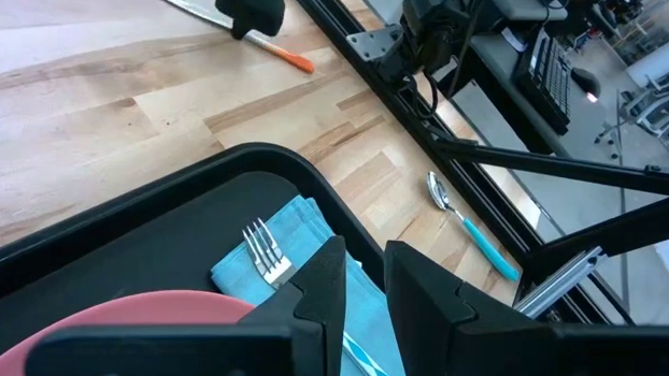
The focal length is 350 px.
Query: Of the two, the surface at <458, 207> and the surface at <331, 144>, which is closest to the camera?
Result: the surface at <331, 144>
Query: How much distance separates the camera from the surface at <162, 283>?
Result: approx. 25.8 centimeters
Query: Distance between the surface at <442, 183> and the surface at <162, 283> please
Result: approx. 40.5 centimeters
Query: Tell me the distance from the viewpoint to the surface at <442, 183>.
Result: approx. 52.8 centimeters
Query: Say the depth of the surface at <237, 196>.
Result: approx. 32.5 centimeters
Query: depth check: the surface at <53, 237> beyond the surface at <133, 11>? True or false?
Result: false
